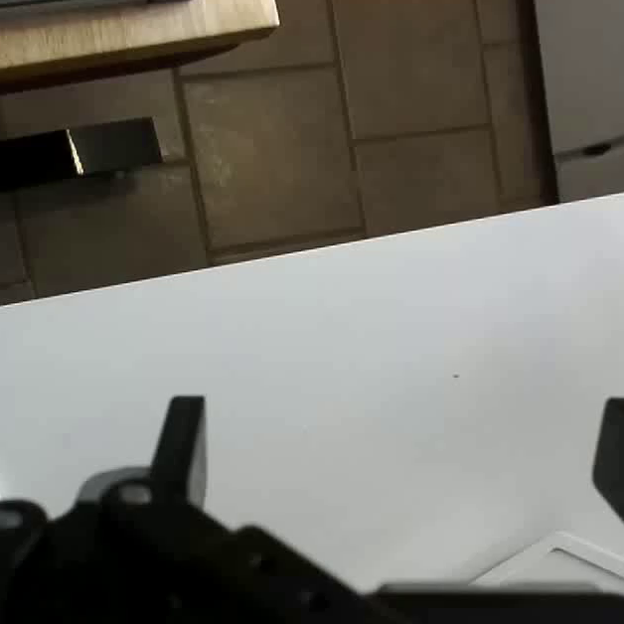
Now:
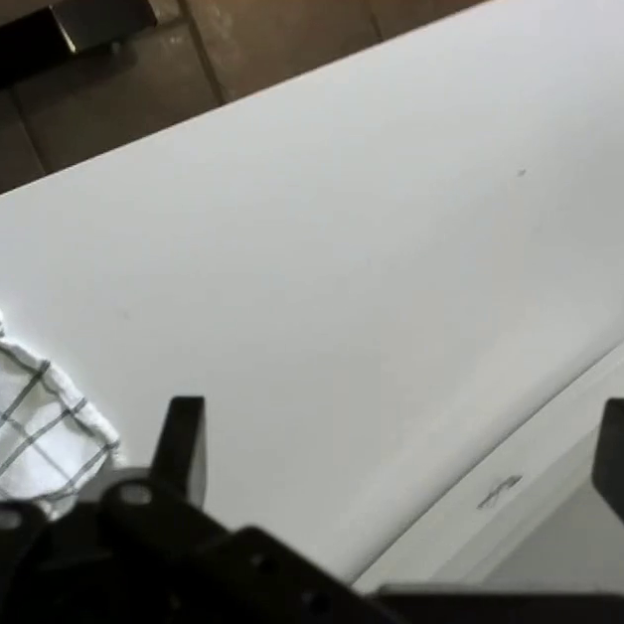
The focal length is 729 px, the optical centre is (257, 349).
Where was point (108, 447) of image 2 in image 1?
hidden
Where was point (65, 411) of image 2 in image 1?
out of view
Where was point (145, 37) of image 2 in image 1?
[148, 170]
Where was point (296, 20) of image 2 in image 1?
[289, 184]
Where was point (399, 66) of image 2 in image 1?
[361, 265]
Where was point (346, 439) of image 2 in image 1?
hidden
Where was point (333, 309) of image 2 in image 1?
[264, 470]
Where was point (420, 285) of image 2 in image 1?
[349, 462]
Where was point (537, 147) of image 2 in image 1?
[471, 357]
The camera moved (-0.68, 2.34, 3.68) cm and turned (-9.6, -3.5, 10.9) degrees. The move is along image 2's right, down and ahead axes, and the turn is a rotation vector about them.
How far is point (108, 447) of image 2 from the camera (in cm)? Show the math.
In image 1: hidden, so can't triangulate
Depth by eye ≈ 51.4 cm
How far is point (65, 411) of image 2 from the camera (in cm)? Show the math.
In image 1: out of view, so can't triangulate
Depth by eye ≈ 50.2 cm
